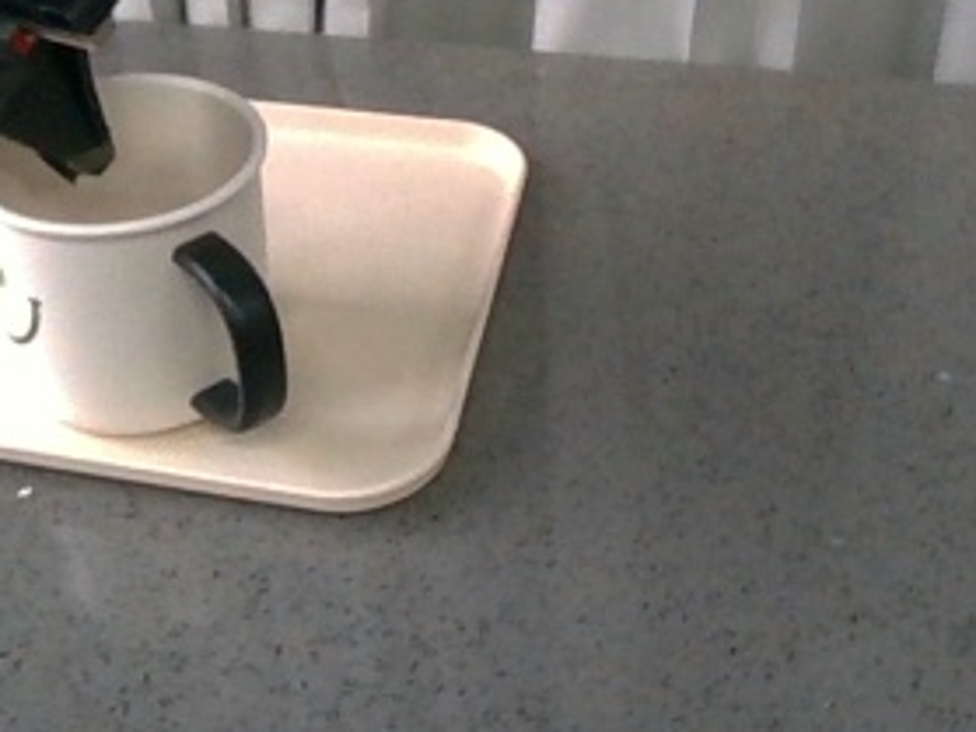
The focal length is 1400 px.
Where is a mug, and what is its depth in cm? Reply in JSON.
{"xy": [131, 271], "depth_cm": 40.5}
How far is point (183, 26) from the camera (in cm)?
70.8
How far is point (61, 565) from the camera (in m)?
0.406
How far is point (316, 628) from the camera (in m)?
0.386
